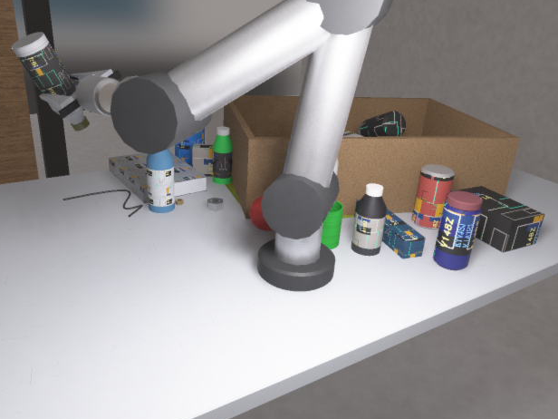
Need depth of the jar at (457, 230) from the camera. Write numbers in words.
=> eight hundred forty-one millimetres
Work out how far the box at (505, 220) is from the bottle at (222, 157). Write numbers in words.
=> six hundred eighteen millimetres
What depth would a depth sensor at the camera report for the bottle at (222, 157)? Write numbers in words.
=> one thousand one hundred fifty-one millimetres
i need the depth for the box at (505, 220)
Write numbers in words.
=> nine hundred thirty-four millimetres
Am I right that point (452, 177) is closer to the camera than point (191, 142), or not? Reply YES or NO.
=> YES
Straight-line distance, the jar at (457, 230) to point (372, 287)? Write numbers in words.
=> one hundred seventy-eight millimetres
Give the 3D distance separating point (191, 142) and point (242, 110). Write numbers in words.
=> one hundred seventy-four millimetres
